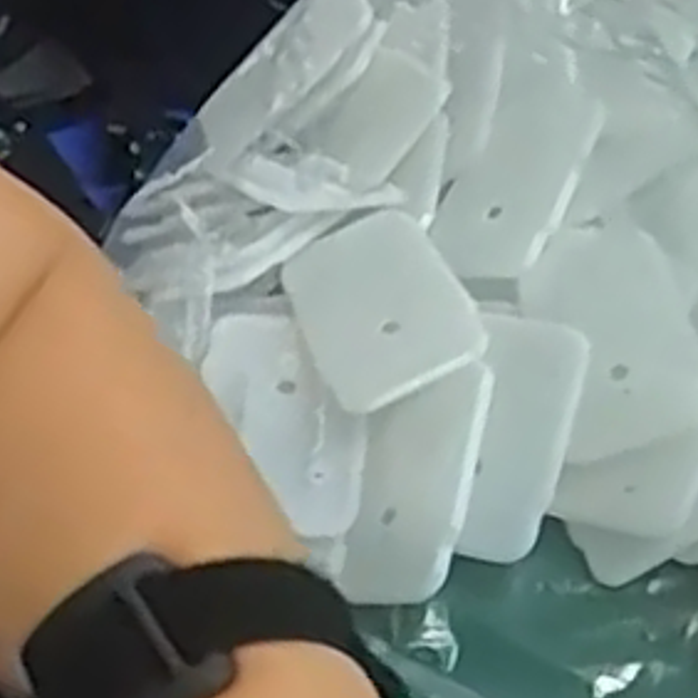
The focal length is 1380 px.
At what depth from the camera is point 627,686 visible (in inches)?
13.17

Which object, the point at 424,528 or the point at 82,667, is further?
the point at 424,528

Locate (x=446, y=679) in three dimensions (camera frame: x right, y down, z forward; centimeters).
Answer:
(2.4, 8.1, 33.7)

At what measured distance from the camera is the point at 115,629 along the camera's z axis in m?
0.260

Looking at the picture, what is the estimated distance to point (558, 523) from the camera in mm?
362

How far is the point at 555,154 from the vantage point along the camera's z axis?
402mm

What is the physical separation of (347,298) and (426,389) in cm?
4.5

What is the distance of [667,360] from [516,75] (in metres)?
0.113

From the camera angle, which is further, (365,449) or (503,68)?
(503,68)

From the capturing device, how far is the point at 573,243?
38.8 cm

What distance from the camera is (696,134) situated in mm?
390

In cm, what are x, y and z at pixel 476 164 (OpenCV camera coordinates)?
(3.8, -5.5, 41.4)

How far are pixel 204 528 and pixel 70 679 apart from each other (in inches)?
1.47

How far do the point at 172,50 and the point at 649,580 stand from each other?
59.2 cm

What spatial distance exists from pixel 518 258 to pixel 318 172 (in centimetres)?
7.1

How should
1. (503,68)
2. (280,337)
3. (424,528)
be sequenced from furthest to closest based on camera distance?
(503,68) > (280,337) > (424,528)

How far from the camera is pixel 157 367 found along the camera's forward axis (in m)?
0.309

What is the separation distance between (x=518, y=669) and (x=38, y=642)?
12.2 centimetres

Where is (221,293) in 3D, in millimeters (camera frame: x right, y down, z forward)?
(-35, -15, 391)

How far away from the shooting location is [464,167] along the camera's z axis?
41.7cm

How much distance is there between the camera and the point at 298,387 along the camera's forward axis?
382 millimetres

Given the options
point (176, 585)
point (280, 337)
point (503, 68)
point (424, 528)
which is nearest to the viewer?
point (176, 585)

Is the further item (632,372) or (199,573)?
(632,372)
